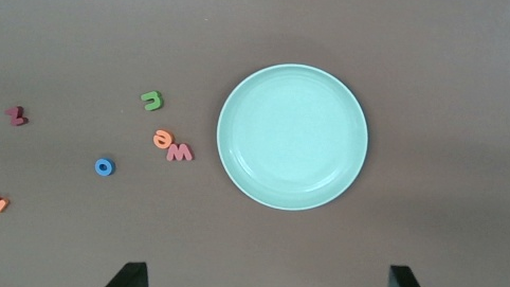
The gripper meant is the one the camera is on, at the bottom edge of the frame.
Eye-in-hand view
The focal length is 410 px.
Is the pale mint plate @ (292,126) at a distance of less than 30 inches from the tips of the gripper fingers? Reply YES or NO.
YES
